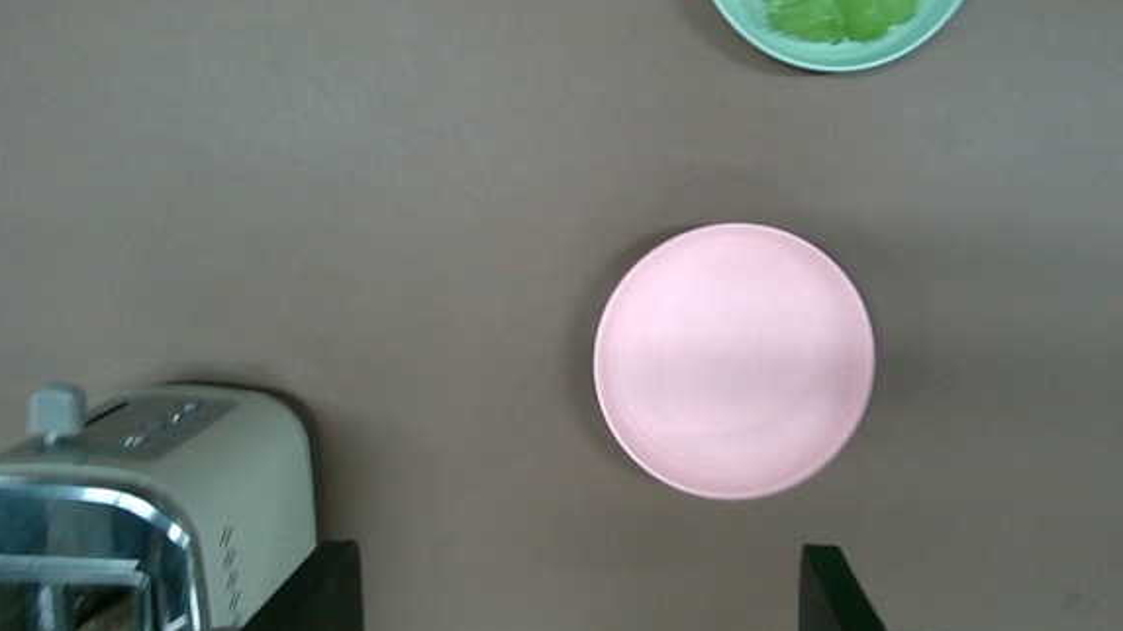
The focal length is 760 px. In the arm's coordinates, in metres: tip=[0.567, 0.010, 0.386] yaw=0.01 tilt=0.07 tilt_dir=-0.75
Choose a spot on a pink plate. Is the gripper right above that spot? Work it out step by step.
Pink plate: pixel (732, 339)
Spot straight below the gripper: (586, 316)
Error right in the picture ≈ 0.107 m
Error up in the picture ≈ -0.020 m
Picture right, in the arm's axes = (cos(yaw), sin(yaw)) = (cos(0.01), sin(0.01)) = (1.000, 0.010)
Picture up, in the arm's axes = (-sin(yaw), cos(yaw)) = (-0.010, 1.000)
Move = error right × picture right + error up × picture up = 0.107 × (1.000, 0.010) + (-0.020) × (-0.010, 1.000) = (0.107, -0.019) m
Target = tip + move = (0.567, 0.010) + (0.107, -0.019) = (0.674, -0.009) m
Distance to move = √(0.107² + (-0.019)²) = 0.109 m
Lined up (within 0.02 m)? 0.109 ≥ 0.02, so no
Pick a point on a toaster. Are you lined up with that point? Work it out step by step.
Toaster: pixel (157, 510)
Spot straight below the gripper: (586, 316)
Error right in the picture ≈ -0.223 m
Error up in the picture ≈ -0.069 m
Picture right, in the arm's axes = (cos(yaw), sin(yaw)) = (cos(0.01), sin(0.01)) = (1.000, 0.010)
Picture up, in the arm's axes = (-sin(yaw), cos(yaw)) = (-0.010, 1.000)
Move = error right × picture right + error up × picture up = -0.223 × (1.000, 0.010) + (-0.069) × (-0.010, 1.000) = (-0.222, -0.071) m
Target = tip + move = (0.567, 0.010) + (-0.222, -0.071) = (0.345, -0.061) m
Distance to move = √((-0.222)² + (-0.071)²) = 0.233 m
Lined up (within 0.02 m)? 0.233 ≥ 0.02, so no
